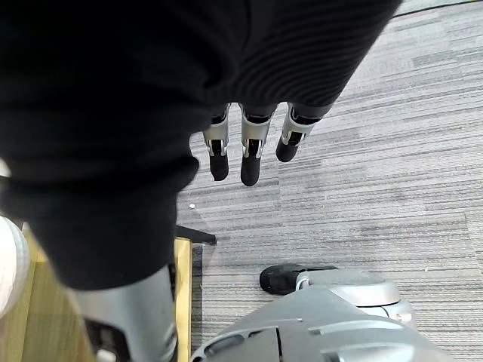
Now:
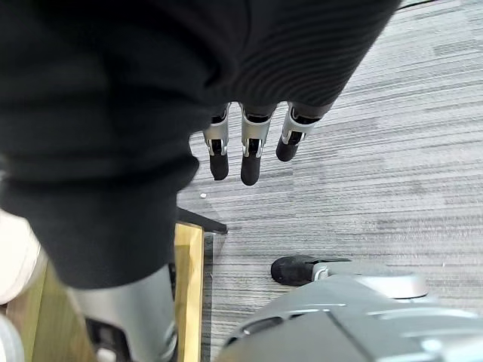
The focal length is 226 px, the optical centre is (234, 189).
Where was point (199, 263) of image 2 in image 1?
[187, 275]
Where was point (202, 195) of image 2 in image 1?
[191, 206]
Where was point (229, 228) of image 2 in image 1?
[217, 239]
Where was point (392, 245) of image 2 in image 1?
[375, 252]
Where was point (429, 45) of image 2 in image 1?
[408, 56]
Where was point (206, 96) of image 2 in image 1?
on the gripper
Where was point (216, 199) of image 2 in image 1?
[205, 209]
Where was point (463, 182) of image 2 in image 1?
[443, 189]
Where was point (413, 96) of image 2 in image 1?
[393, 106]
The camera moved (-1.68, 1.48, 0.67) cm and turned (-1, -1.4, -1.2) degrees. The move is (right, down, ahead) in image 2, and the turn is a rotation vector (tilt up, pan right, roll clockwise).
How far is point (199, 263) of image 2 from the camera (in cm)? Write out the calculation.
Same point in image 1: (187, 275)
Lens distortion: small
With the camera's turn undone = (187, 275) rotated by (1, 1.4, 1.2) degrees = (191, 269)
Parallax in x = 191 − 199 = -8 px, too small to triangulate
Depth by eye ≈ 47.7 cm
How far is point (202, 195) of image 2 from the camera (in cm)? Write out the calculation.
Same point in image 1: (191, 206)
Lens distortion: small
With the camera's turn undone = (191, 206) rotated by (1, 1.4, 1.2) degrees = (196, 201)
Parallax in x = 196 − 202 = -6 px, too small to triangulate
Depth by eye ≈ 61.5 cm
